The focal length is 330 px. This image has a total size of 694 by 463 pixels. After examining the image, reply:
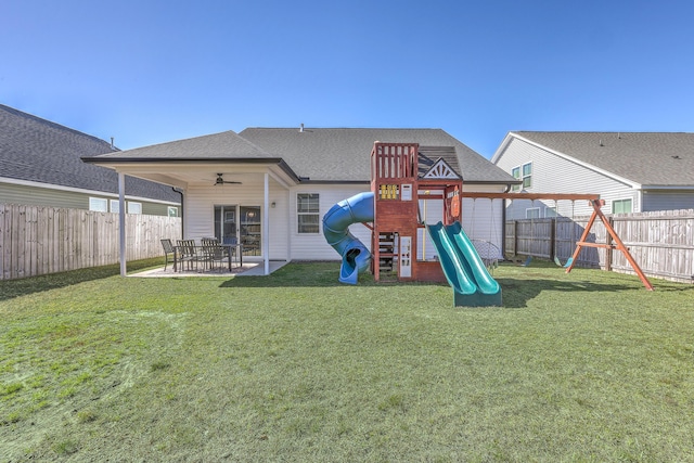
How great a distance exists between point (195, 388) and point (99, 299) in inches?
184

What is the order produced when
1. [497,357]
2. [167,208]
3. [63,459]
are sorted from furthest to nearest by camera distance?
[167,208] > [497,357] > [63,459]

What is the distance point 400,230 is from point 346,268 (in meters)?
1.65

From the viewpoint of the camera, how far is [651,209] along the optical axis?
38.0ft

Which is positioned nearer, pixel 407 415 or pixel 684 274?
pixel 407 415

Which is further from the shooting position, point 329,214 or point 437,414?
point 329,214

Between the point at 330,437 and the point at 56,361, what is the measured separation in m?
3.05

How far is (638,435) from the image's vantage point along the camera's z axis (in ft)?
7.00

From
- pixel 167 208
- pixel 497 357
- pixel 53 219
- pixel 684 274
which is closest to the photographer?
pixel 497 357

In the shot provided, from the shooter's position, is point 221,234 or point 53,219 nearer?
point 53,219

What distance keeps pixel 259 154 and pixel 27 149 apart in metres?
11.1

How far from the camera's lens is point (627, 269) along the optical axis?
9266mm

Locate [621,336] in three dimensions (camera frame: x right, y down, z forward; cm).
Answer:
(335, 128, 405)

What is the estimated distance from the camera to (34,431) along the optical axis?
2209 mm

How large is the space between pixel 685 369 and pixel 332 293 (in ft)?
16.3

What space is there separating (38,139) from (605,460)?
1933 cm

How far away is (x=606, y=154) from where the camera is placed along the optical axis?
14.4 m

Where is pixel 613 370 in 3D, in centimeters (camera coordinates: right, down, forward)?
(249, 130, 310)

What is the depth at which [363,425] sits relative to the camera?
2.24 metres

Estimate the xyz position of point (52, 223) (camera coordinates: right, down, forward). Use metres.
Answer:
(-8.26, -0.21, 9.32)

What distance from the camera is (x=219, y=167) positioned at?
8.37m

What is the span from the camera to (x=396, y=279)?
324 inches

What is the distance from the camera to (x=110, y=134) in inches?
755
